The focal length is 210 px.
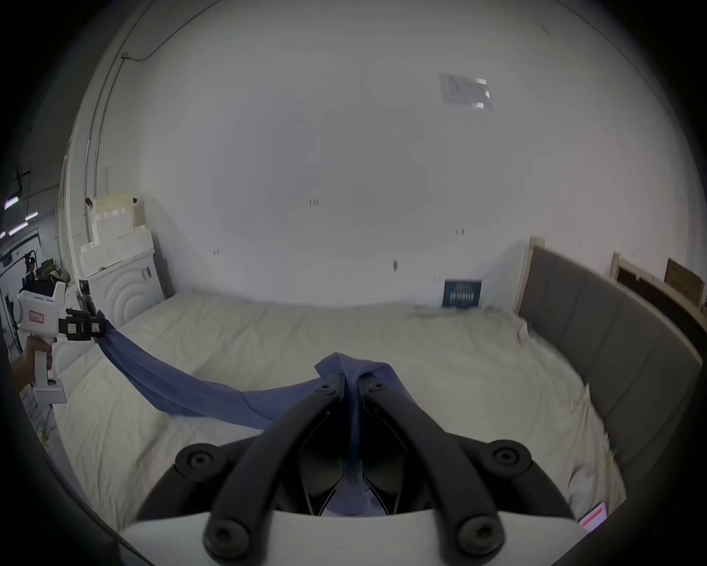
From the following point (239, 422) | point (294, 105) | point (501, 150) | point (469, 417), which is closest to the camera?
point (239, 422)

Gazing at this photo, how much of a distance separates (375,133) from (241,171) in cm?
65.1

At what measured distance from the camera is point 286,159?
2.571ft

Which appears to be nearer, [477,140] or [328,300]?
[477,140]

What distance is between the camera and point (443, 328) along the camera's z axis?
0.699 meters

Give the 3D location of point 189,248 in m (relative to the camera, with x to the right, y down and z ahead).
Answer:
(-1.066, -0.224, 1.069)

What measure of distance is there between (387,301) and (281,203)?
65.5 cm

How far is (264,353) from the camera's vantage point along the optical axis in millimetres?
616

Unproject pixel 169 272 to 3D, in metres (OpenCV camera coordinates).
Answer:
(-1.412, -0.086, 1.197)

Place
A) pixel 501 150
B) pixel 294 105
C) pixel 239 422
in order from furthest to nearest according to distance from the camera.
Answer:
pixel 294 105 > pixel 501 150 > pixel 239 422

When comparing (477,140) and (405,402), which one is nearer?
(405,402)

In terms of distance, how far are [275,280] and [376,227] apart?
562 millimetres

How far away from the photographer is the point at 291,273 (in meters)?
0.979

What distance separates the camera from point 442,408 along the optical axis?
0.389m

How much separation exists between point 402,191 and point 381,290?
1.425ft

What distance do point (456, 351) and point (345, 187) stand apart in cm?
72.8

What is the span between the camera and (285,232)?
35.83 inches

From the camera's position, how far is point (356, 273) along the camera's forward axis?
919 millimetres

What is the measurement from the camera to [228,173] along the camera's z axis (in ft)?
2.781

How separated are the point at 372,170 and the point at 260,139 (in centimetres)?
55.5

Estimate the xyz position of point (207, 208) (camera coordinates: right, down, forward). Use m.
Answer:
(-0.823, -0.421, 0.942)

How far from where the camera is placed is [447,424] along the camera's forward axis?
0.348 metres

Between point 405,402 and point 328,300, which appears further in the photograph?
point 328,300
